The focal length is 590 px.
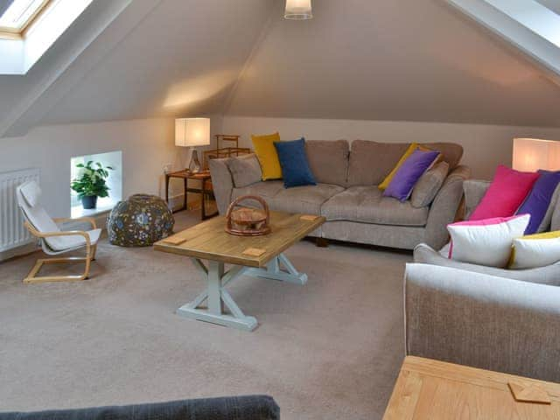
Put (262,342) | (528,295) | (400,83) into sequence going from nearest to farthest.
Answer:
(528,295), (262,342), (400,83)

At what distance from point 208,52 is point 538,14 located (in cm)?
294

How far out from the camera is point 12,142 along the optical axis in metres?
4.45

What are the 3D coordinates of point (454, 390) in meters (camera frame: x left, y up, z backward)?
(-0.52, -0.54, -1.74)

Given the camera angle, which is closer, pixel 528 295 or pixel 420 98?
pixel 528 295

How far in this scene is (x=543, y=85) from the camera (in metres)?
5.19

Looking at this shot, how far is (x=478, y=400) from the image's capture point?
1688 mm

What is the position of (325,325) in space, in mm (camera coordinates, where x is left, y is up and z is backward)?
(-275, -689, -3506)

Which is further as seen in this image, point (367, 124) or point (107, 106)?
point (367, 124)

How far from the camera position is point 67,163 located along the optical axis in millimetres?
5039

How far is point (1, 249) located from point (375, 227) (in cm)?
297

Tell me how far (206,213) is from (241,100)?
1.49 metres

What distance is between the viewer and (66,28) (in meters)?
3.69

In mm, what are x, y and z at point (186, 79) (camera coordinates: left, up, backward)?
(898, 1260, -5645)

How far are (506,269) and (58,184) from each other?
146 inches

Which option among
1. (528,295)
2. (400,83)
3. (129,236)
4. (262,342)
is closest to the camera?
(528,295)

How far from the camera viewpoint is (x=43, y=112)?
14.5 feet

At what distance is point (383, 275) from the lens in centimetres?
445

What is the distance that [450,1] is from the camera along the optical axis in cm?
406

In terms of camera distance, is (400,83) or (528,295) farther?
(400,83)

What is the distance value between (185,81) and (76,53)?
1.79 meters

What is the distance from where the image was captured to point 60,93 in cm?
432

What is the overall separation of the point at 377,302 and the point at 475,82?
270 cm
